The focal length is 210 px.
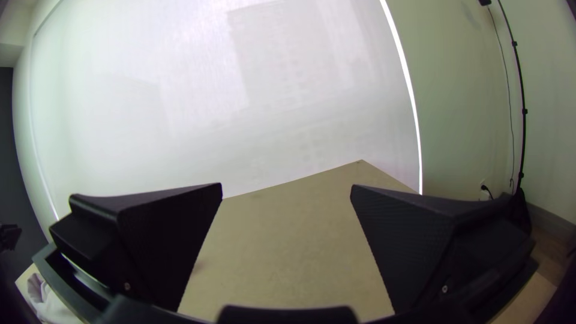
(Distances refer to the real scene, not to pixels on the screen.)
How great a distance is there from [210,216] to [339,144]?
55.3 cm

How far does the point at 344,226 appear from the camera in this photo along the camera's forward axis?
0.305 meters

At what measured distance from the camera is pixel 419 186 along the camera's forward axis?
0.668m

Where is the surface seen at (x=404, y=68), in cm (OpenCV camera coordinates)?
(41.0, -24.1, 61.0)

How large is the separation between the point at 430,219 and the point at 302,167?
0.561 m

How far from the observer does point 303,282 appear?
211 mm

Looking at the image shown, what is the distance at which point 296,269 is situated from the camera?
0.239 meters

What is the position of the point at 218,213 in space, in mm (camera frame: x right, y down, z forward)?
(-171, 191, 470)

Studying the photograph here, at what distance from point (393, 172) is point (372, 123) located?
0.196 meters

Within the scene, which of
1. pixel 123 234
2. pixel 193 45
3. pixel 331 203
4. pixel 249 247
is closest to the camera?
pixel 123 234

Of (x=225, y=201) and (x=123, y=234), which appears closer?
(x=123, y=234)

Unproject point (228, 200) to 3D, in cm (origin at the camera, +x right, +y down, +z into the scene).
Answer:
(-16.3, 17.7, 53.8)

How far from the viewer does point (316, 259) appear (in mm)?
248

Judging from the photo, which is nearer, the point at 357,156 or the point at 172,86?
the point at 172,86

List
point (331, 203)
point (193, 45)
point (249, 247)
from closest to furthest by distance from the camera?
point (249, 247) < point (331, 203) < point (193, 45)

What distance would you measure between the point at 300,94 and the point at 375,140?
11.02 inches

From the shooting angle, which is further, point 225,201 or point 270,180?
point 270,180

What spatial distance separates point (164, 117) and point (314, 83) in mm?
463

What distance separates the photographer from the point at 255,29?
54.6cm

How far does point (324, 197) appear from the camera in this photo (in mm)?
424

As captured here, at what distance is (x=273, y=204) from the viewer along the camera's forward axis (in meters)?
0.452

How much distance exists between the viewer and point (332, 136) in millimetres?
603

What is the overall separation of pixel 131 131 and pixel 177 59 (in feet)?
0.926
